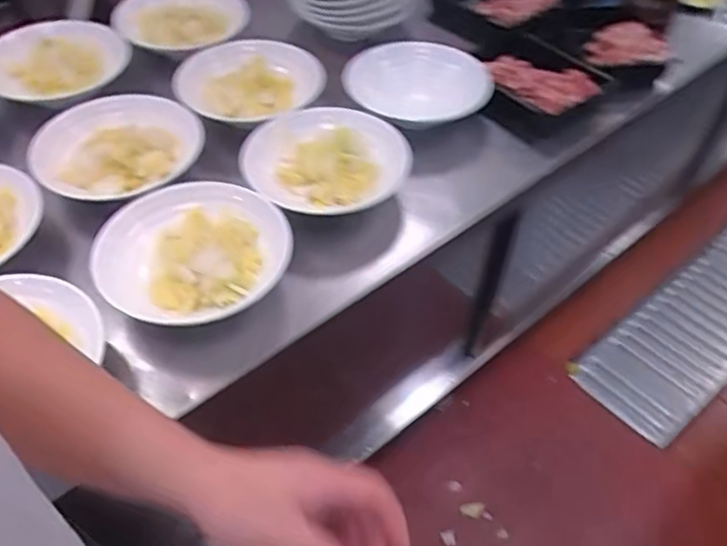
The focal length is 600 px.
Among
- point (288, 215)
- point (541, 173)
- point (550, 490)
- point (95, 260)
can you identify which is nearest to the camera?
point (95, 260)

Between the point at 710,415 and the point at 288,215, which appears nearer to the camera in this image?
the point at 288,215

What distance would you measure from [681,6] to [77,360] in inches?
46.86

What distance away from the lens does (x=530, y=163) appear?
2.994ft

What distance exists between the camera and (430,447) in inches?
63.80

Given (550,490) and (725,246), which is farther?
(725,246)

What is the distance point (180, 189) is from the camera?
77.1 centimetres

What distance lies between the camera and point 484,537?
132.7 cm

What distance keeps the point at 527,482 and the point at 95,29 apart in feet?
4.515

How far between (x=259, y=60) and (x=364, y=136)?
229 mm

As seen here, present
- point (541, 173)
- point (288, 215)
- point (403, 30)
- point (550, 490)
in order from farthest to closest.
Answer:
point (550, 490)
point (403, 30)
point (541, 173)
point (288, 215)

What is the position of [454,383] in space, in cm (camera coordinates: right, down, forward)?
(21.7, 26.4, 142.2)

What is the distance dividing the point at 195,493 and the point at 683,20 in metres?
1.126

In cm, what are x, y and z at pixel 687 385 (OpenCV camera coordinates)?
(84.2, 29.3, 155.1)

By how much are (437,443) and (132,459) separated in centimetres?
134.7

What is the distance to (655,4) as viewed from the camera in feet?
3.438

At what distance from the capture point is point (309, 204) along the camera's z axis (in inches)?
31.14

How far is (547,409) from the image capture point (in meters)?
1.563

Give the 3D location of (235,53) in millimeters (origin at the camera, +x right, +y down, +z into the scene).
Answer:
(-210, -359, 975)

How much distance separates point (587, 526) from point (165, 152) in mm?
1285

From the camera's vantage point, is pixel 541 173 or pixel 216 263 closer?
pixel 216 263

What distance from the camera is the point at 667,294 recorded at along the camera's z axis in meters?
1.730

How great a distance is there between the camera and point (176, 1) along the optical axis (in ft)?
3.477
